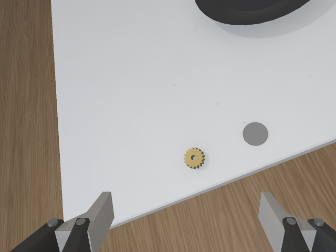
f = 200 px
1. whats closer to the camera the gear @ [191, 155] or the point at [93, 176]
The gear @ [191, 155].
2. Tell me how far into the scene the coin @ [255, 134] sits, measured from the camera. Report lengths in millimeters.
203 mm.
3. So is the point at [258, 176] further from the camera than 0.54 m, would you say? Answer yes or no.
Yes.
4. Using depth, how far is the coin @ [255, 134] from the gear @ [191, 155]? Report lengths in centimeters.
7.0 cm.
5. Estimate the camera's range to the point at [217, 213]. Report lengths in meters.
0.918 m.
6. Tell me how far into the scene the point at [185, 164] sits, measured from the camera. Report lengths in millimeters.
227 mm.
